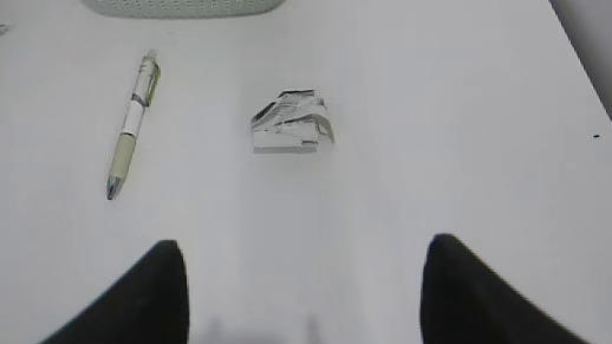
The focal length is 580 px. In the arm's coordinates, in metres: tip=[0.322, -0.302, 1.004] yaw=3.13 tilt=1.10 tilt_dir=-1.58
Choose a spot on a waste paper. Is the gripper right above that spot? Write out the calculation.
Waste paper: pixel (292, 122)
Where the gripper would land: below the image
Offset right in the image ≈ -0.007 m
Offset up in the image ≈ 0.231 m
Image right, in the arm's axes = (cos(yaw), sin(yaw)) = (cos(3.13), sin(3.13)) = (-1.000, 0.012)
Image up, in the arm's axes = (-sin(yaw), cos(yaw)) = (-0.012, -1.000)
Move = offset right * image right + offset up * image up = -0.007 * (-1.000, 0.012) + 0.231 * (-0.012, -1.000) = (0.004, -0.231) m
New position = tip + move = (0.322, -0.302) + (0.004, -0.231) = (0.326, -0.533) m
Length of the move = sqrt(0.004^2 + (-0.231)^2) = 0.231 m
Lined up (within 0.02 m)? 0.231 >= 0.02, so no
